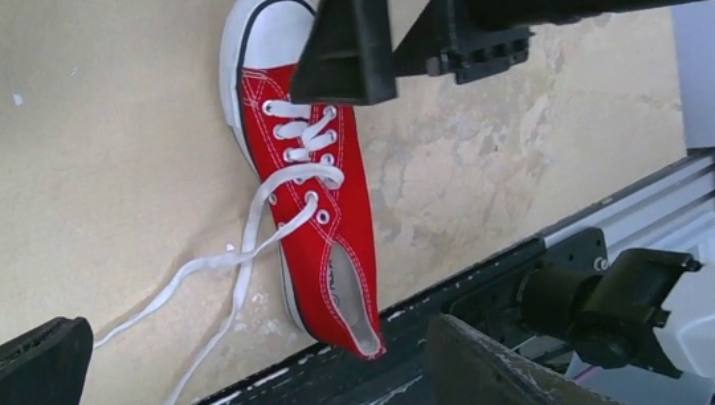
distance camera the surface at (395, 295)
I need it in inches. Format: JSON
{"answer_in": 18.8}

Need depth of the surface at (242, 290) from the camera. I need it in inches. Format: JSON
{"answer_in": 15.8}

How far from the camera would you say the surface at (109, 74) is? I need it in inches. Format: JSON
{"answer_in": 13.6}

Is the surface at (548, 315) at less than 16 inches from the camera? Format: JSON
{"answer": false}

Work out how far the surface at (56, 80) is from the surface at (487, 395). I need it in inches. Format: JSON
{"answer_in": 12.7}

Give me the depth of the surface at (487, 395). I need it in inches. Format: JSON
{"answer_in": 4.2}

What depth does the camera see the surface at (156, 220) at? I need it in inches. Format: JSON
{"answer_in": 14.4}

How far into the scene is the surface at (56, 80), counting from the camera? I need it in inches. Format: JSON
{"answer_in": 12.9}

